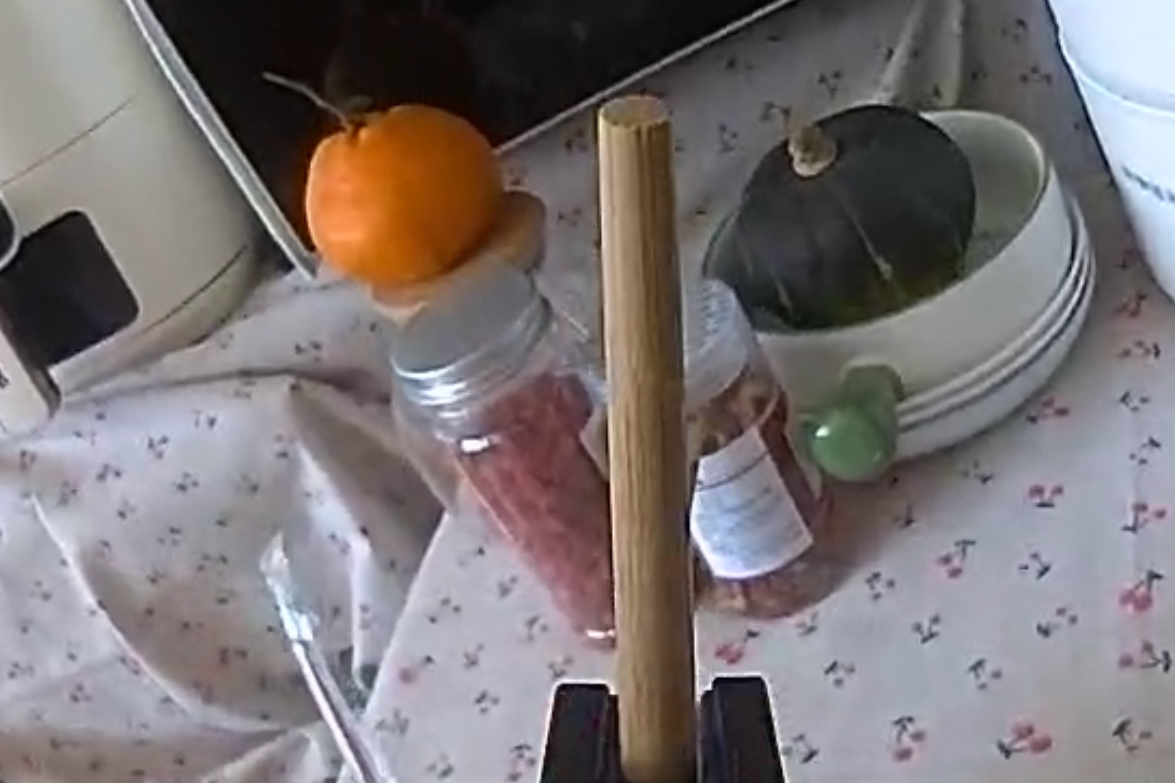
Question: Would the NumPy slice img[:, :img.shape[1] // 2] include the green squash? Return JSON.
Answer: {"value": "no"}

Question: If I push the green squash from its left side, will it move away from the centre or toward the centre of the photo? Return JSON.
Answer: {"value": "away from the centre"}

